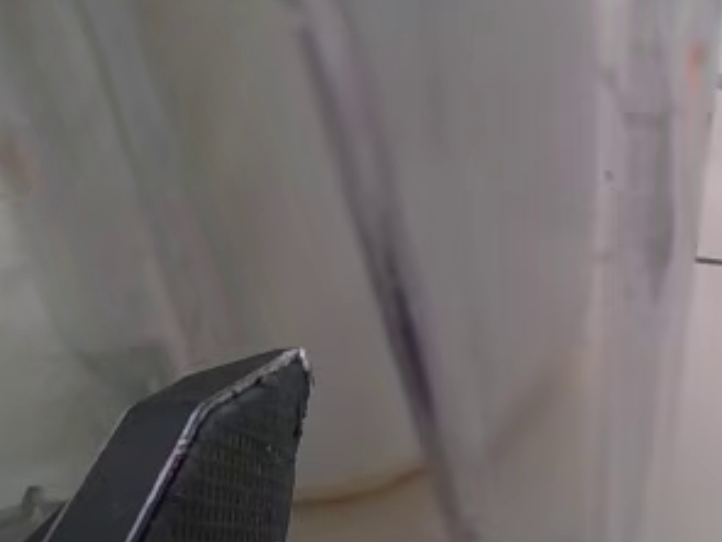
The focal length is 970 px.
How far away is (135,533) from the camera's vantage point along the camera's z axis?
0.217 ft

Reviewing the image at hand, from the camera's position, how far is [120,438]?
0.255 feet

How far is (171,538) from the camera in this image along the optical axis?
6.9 centimetres

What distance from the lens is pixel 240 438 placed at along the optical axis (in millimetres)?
85
